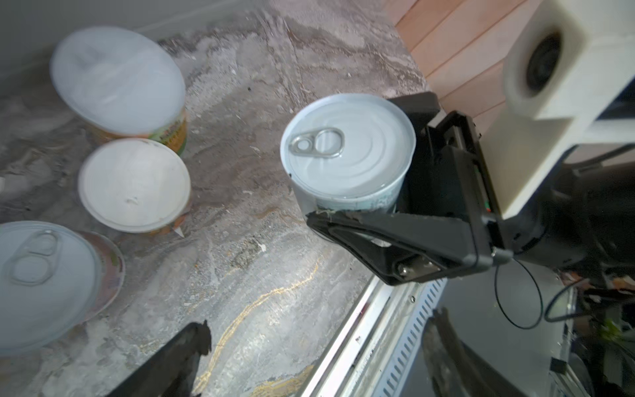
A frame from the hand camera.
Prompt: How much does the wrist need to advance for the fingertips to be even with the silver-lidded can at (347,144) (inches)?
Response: 2.7 inches

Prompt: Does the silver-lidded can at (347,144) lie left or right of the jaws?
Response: right

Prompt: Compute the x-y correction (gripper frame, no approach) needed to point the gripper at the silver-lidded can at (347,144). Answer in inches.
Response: right: 0.9 inches / up: 2.3 inches

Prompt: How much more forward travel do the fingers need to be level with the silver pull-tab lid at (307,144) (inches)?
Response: 2.8 inches

